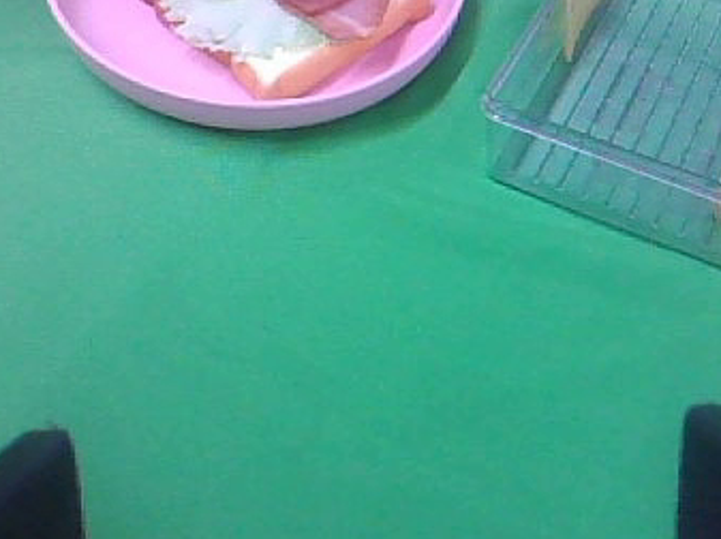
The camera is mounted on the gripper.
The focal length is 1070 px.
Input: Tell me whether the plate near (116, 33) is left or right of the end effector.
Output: left
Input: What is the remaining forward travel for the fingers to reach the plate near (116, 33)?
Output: 41.4 cm
